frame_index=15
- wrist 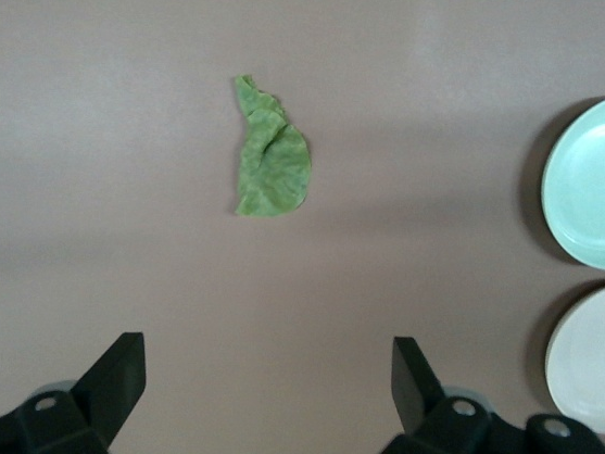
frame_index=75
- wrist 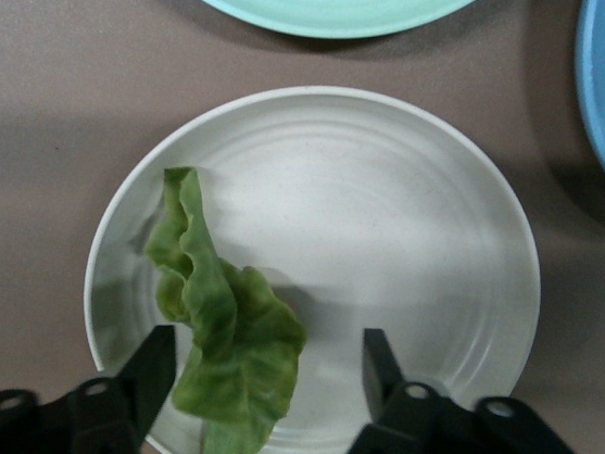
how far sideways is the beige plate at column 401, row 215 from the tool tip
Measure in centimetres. 6 cm right
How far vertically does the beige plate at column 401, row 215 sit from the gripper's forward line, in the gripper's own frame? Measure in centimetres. 5 cm up
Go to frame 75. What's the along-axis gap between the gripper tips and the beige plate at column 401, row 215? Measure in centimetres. about 3 cm
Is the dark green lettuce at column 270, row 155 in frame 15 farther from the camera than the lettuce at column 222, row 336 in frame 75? yes
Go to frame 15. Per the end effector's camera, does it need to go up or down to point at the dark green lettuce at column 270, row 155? up
